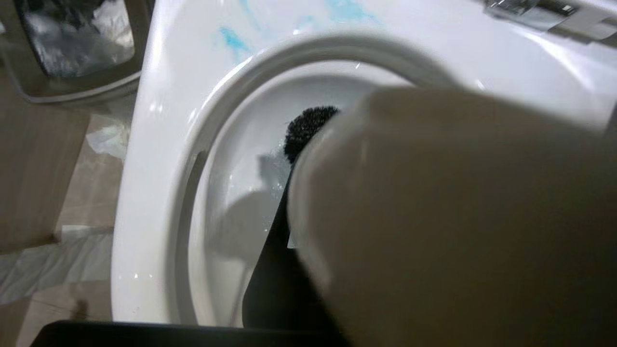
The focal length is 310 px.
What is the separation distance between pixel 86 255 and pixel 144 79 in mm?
493

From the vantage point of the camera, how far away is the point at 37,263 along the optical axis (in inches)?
18.68

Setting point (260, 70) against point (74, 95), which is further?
point (74, 95)

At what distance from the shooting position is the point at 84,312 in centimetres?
66.4

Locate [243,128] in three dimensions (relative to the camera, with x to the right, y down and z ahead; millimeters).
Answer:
(-70, -48, 328)

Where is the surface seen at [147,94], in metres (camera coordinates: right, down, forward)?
(-0.129, -0.063, 0.246)

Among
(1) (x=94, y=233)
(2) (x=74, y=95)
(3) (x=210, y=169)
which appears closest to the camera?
(3) (x=210, y=169)

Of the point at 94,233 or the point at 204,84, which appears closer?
the point at 204,84

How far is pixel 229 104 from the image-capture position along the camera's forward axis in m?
0.28

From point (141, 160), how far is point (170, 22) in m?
0.11

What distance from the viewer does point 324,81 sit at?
1.086 feet

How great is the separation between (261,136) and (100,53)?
0.27 metres

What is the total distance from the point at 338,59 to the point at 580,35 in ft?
0.67

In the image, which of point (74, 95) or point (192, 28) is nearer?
point (192, 28)

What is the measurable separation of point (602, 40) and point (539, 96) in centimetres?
6.8

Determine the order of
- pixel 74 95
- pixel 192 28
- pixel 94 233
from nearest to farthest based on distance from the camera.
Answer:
pixel 192 28, pixel 74 95, pixel 94 233

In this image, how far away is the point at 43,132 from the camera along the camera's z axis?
0.55 m

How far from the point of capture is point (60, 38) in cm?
39.0

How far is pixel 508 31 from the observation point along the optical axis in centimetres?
25.0

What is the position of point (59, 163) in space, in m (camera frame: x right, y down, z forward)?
(-0.496, -0.022, 0.612)

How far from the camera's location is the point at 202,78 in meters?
0.25

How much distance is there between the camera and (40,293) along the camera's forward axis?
665 mm

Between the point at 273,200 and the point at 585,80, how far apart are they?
33.2 centimetres
